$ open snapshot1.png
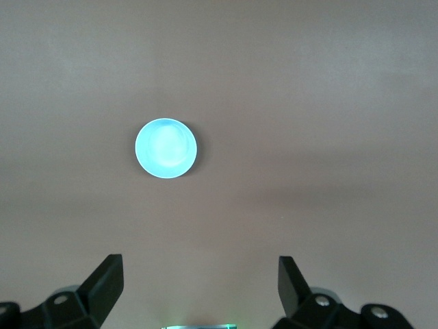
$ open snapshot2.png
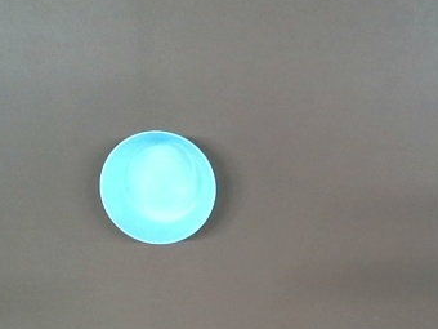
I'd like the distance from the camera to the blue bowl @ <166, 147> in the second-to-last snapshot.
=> 22.0 inches
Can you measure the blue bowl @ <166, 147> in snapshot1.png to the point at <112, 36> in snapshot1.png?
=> 9.4 inches
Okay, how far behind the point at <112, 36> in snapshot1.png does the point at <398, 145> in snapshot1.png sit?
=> 3.2 inches
